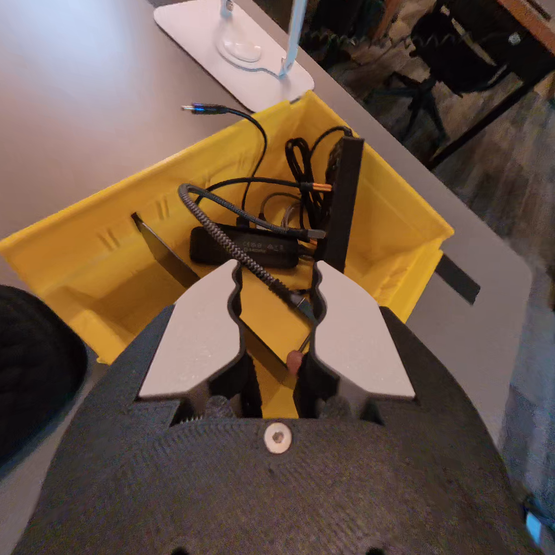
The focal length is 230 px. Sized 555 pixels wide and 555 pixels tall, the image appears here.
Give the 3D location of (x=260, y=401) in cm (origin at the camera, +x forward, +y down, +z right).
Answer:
(22.4, 11.9, -1.6)

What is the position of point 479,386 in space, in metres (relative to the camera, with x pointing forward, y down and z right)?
(0.316, 0.147, 0.274)

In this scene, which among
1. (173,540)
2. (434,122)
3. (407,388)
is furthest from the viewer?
(434,122)

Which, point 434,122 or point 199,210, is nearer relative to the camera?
point 199,210

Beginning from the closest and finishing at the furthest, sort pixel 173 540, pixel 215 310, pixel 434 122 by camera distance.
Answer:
pixel 173 540 → pixel 215 310 → pixel 434 122

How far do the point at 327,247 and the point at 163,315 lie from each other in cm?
17.3

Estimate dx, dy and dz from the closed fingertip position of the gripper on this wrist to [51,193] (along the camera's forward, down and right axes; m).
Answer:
(0.084, -0.074, -0.222)

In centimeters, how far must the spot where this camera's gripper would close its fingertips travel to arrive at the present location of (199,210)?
6.1

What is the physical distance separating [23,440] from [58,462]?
0.621ft

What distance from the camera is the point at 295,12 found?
0.300 metres

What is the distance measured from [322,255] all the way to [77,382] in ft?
0.766

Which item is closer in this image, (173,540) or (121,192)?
(173,540)

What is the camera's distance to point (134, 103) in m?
0.289

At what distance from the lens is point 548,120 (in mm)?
2672

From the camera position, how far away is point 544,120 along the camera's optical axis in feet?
8.644

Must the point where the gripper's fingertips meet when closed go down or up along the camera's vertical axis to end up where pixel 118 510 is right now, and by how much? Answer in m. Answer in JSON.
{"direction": "down", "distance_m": 0.048}

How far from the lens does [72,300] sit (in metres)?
0.166

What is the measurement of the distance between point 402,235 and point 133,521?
299mm

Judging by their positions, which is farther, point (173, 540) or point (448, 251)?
point (448, 251)

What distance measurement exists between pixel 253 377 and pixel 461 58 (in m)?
1.902

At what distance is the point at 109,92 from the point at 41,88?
65 mm

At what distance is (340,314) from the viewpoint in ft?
0.290

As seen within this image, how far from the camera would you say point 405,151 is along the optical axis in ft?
1.425

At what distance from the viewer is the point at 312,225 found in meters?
0.280

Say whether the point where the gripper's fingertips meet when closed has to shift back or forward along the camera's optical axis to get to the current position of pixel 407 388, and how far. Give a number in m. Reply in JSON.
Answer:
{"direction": "back", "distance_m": 0.081}

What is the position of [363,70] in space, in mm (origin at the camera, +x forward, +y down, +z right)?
(1790, -1592, 661)

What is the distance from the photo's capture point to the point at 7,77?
0.251 meters
